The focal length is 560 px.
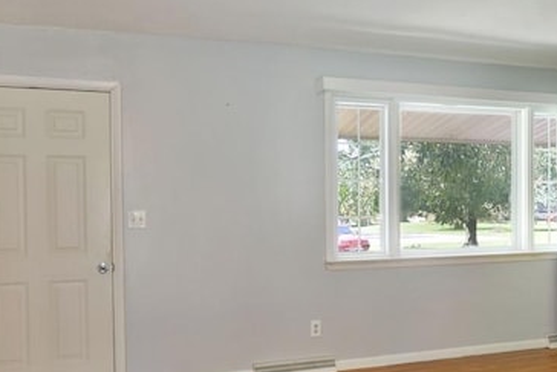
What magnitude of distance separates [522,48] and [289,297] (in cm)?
264

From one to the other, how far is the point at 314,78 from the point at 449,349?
2.41 metres

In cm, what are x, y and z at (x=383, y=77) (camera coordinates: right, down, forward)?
(81, -83, 428)

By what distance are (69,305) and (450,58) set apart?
3340mm

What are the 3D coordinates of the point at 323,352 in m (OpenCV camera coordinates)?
(0.34, 1.25, 4.09)

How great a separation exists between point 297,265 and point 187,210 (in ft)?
2.91

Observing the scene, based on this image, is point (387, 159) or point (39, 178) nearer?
point (39, 178)

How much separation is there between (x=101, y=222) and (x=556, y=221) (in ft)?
12.4

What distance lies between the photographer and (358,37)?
401cm

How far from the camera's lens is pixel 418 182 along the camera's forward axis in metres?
4.46

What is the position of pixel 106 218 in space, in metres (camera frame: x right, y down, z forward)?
(-1.12, 0.22, 3.76)

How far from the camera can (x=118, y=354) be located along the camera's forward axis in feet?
12.2

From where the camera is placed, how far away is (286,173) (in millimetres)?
4080

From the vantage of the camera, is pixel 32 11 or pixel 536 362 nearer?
pixel 32 11

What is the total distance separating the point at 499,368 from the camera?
159 inches

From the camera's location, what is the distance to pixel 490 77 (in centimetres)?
456

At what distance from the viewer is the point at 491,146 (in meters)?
4.66

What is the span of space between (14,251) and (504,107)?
388 centimetres

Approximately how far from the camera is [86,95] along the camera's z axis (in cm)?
377

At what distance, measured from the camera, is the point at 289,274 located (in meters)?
4.05
